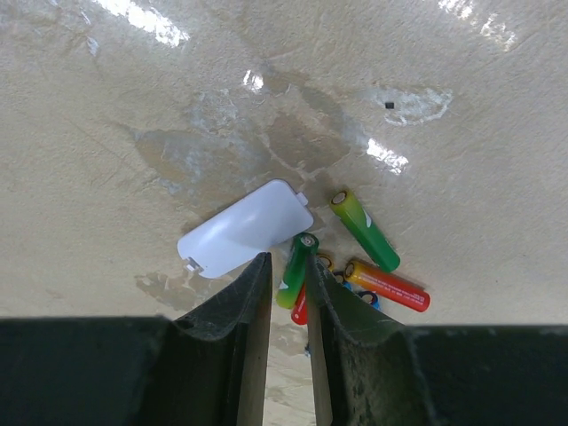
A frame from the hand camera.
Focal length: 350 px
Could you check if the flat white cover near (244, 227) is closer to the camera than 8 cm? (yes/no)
No.
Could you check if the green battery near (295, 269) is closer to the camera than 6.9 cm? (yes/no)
No.
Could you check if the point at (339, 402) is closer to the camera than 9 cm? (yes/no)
Yes.
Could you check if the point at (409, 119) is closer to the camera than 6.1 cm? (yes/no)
No.
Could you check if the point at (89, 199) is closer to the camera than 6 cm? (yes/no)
No.
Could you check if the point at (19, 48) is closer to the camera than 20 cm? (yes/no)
Yes.
